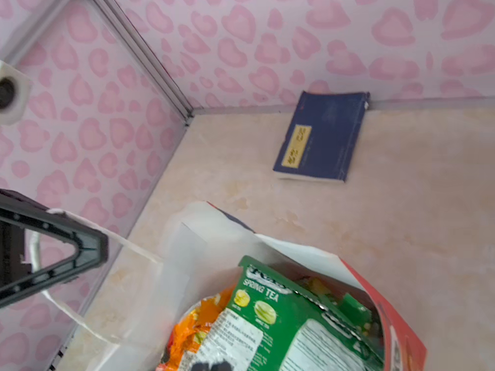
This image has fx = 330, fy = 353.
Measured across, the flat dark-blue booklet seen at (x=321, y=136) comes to 130 mm.
